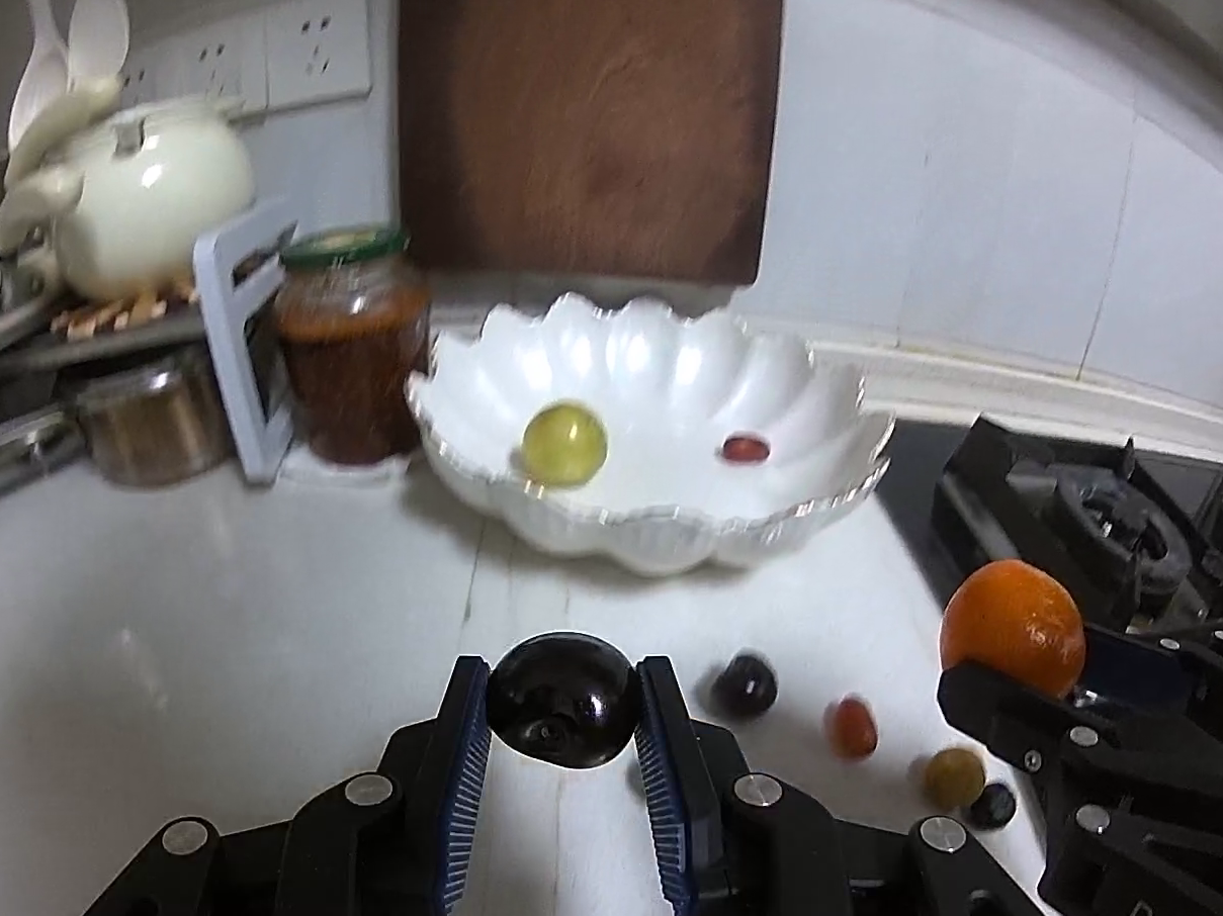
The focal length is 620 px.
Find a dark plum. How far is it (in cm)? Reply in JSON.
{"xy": [561, 709], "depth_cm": 10.8}
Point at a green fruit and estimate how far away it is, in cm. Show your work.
Pixel: (564, 441)
Edge pixels: (526, 427), (602, 465)
Span in the image = sqrt((602 - 526)^2 + (465 - 427)^2) = 85 px
Actual span ≈ 4.8 cm
Depth = focal length * actual span / span in the image = 620 * 4.8 / 85 = 35.0 cm
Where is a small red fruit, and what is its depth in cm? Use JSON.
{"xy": [744, 448], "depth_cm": 38.5}
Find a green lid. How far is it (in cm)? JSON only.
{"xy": [345, 247], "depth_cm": 32.3}
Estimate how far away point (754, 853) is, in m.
0.066
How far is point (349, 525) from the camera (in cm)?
35.1
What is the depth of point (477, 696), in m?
0.107
